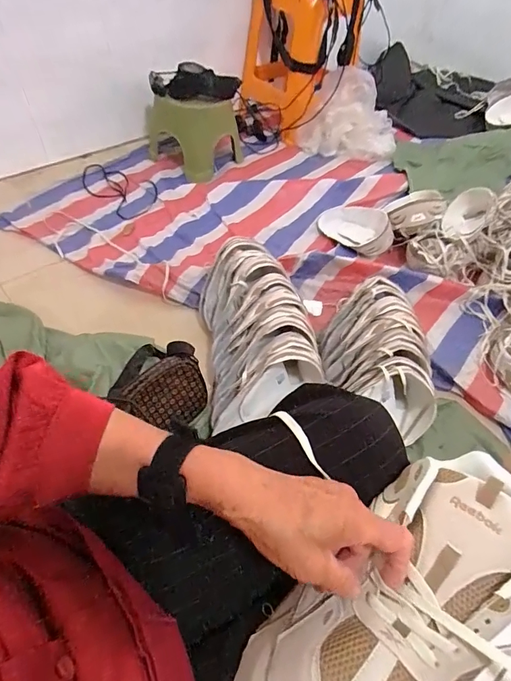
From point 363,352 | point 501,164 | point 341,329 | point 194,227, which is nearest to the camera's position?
point 363,352

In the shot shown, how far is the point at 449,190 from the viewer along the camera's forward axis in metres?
1.553

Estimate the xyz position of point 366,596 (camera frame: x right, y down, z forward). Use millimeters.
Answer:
(81, 186, 289)

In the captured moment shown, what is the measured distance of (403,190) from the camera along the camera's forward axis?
145.4 cm

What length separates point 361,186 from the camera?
1.453m

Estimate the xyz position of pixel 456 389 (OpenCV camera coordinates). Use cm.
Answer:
(47.4, 11.4, 93.5)

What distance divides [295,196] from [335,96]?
45.0cm

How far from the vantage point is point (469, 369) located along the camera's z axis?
39.31 inches

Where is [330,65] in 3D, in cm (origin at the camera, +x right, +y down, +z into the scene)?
(28.0, -102.1, 151.6)

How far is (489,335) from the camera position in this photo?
41.74 inches

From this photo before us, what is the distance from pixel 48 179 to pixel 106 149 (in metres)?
0.263

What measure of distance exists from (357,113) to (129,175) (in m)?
0.905

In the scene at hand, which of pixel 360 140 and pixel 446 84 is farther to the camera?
pixel 446 84

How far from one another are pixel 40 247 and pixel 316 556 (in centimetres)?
127.6

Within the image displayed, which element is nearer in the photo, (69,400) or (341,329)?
(69,400)

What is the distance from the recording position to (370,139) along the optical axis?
1628 millimetres

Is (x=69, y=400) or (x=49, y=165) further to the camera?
(x=49, y=165)

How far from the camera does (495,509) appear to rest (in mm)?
296

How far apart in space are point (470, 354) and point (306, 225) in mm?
640

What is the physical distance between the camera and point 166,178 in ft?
5.000

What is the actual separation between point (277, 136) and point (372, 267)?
90.8 centimetres

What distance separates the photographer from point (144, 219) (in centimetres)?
132.3

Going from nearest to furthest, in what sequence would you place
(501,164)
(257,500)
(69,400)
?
(257,500) < (69,400) < (501,164)
